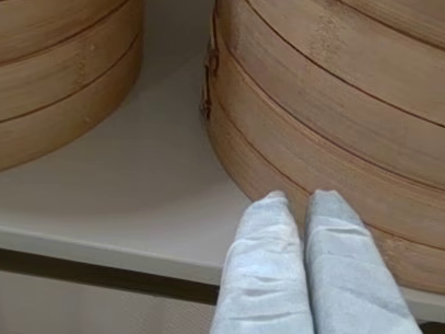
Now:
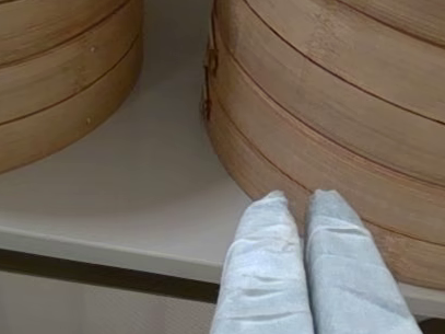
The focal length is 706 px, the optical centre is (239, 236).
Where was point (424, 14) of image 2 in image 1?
[428, 17]
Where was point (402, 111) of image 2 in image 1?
[404, 114]
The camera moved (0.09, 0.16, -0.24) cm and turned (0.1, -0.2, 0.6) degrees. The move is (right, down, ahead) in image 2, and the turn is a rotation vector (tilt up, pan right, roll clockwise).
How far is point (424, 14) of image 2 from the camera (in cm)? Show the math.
Match in image 1: (428, 17)
Lens distortion: small
Without the rotation = (428, 17) rotated by (-0.1, 0.2, -0.6) degrees = (428, 16)
Parallax in x = 428 - 424 = 4 px, too small to triangulate
Depth by eye: about 26.1 cm
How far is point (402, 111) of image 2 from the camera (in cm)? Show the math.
Match in image 1: (404, 114)
Lens distortion: small
Without the rotation = (404, 114) rotated by (-0.1, 0.2, -0.6) degrees = (405, 113)
Parallax in x = 405 - 402 = 3 px, too small to triangulate
Depth by eye: about 29.4 cm
